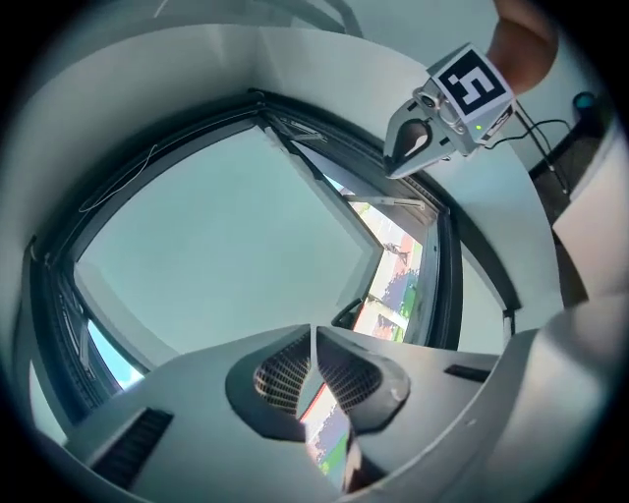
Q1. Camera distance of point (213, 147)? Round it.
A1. 38 cm

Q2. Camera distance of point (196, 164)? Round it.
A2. 34 cm

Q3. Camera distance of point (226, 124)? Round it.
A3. 34 cm

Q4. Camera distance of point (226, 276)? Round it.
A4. 34 cm

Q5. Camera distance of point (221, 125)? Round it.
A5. 33 cm

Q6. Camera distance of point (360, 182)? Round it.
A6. 53 cm

